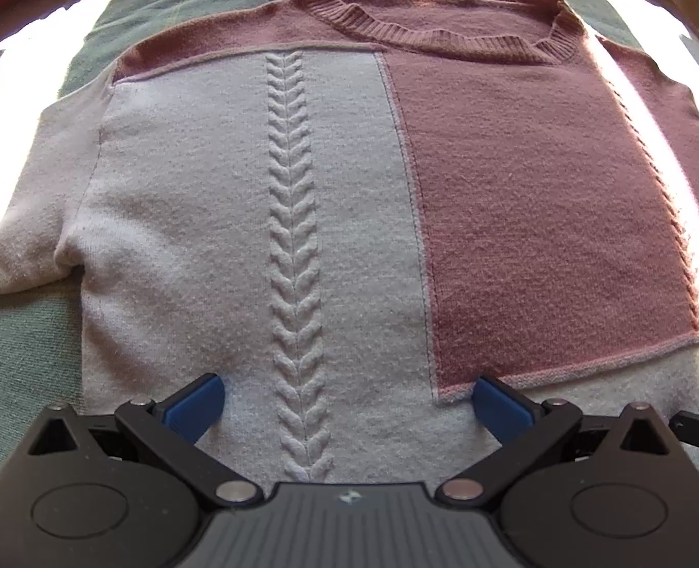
Distance from camera to point x=433, y=317: does it exceed 26 cm? Yes or no?

No

Given point x=131, y=380 and point x=282, y=68, return the one farther from the camera.

Point x=282, y=68, by depth.

How far is point x=433, y=317 from point x=131, y=380 (centimetres)?

About 13 cm apart.

Of point x=210, y=259 and point x=512, y=79, which sits deeper in the scene?

I think point x=512, y=79.

Not the pixel distance, the real one: how far is point x=210, y=259 from point x=244, y=133 (centimetres)?

7 cm

